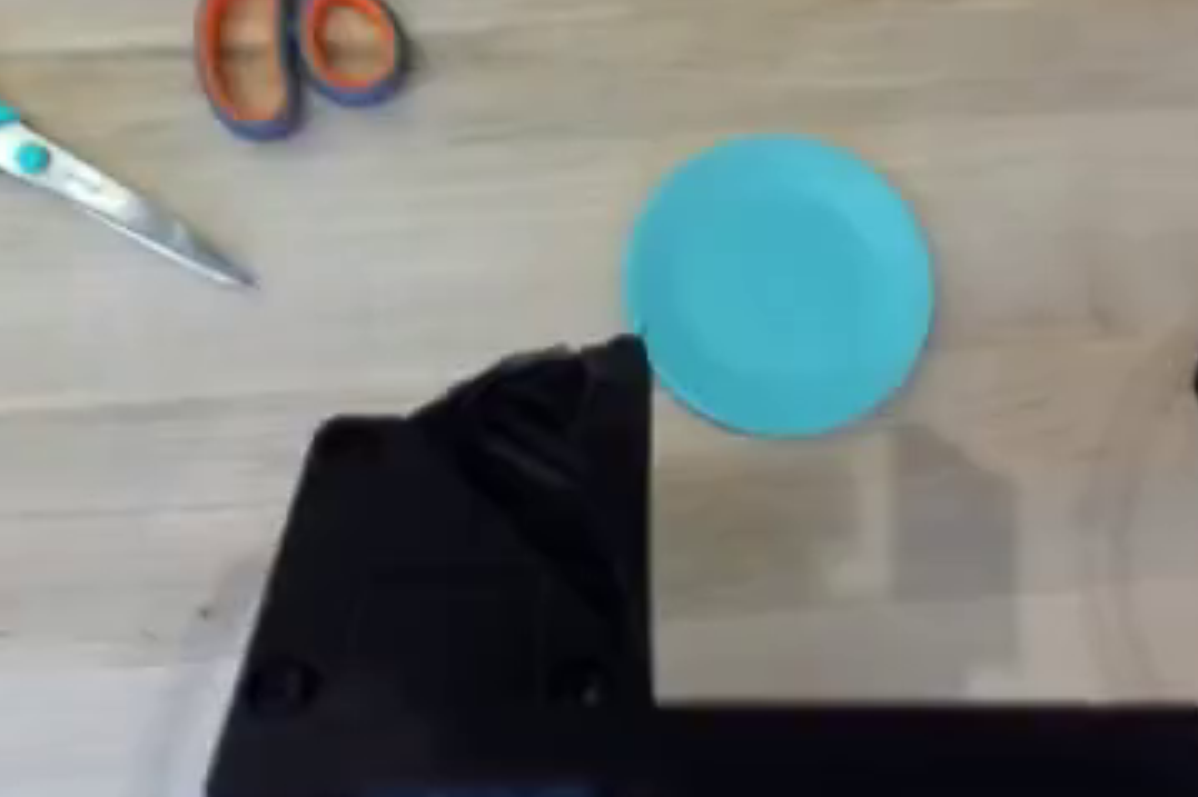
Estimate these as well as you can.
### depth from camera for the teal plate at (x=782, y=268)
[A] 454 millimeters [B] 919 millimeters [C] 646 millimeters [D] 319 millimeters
A

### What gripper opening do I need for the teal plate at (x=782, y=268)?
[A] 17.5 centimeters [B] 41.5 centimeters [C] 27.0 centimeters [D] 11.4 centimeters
D

